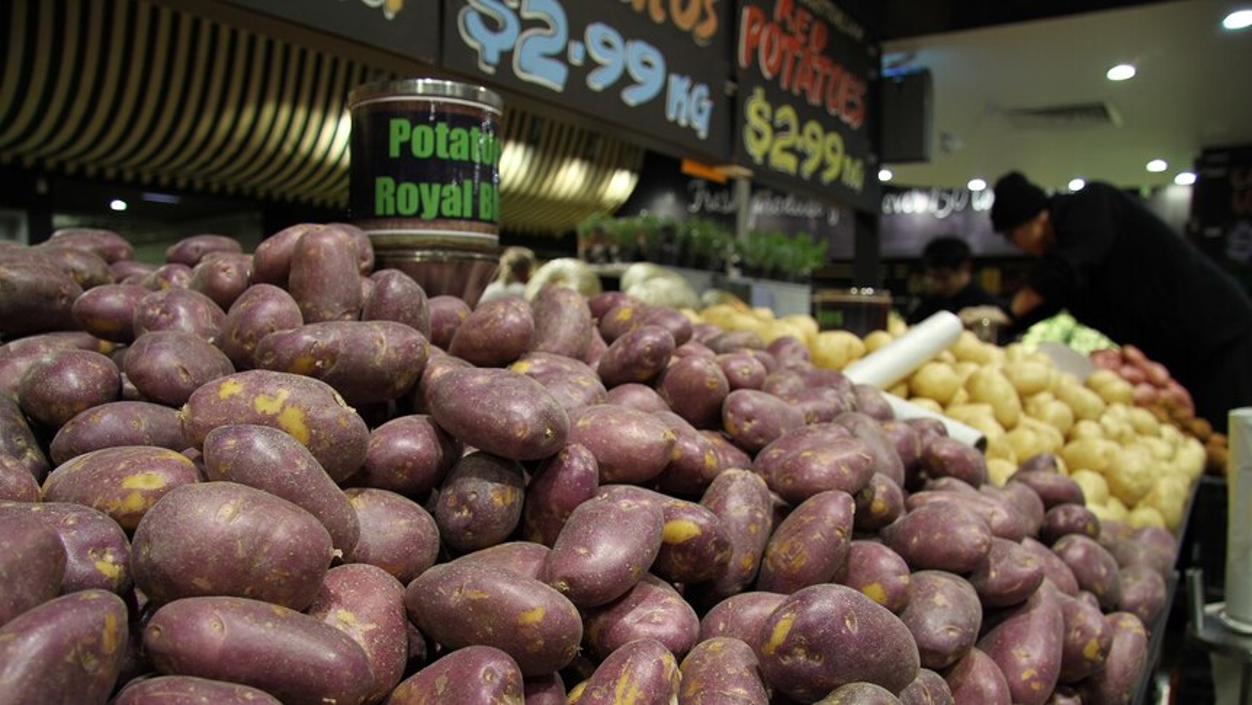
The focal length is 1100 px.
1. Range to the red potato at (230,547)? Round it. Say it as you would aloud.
fifty centimetres
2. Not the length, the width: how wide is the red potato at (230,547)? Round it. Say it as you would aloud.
five centimetres
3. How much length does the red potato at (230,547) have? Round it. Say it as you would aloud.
nine centimetres
